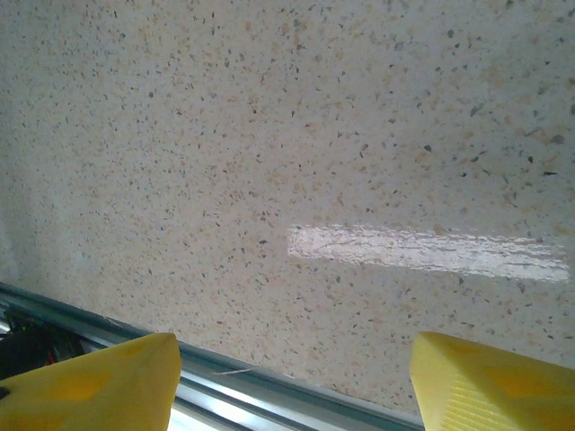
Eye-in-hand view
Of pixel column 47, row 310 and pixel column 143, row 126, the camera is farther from pixel column 47, row 310.
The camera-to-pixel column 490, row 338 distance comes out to 0.151 meters.
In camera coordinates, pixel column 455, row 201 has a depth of 0.140 meters.
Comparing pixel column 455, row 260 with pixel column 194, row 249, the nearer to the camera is pixel column 455, row 260.
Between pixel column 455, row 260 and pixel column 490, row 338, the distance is 0.038 meters.
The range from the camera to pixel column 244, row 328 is 0.239 meters.
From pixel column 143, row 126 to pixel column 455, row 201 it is 0.187 meters.
